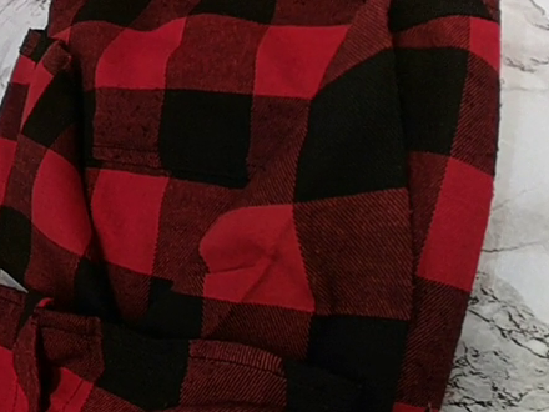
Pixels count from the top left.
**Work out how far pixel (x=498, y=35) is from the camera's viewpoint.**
Approx. 12.4 centimetres.

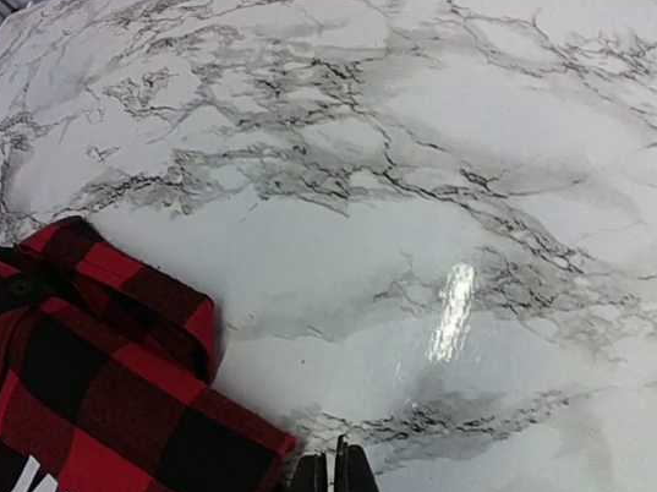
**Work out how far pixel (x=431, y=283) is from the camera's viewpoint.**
Approx. 17.4 centimetres.

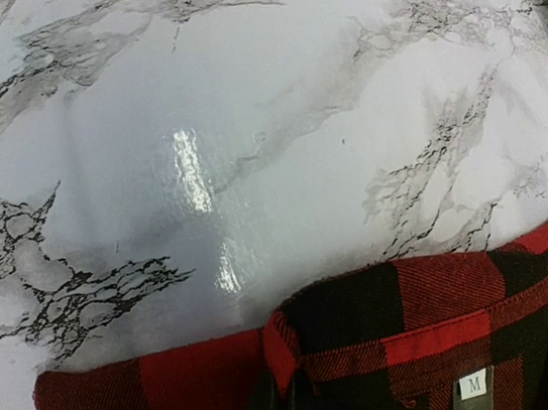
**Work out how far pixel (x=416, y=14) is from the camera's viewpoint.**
Approx. 15.2 centimetres.

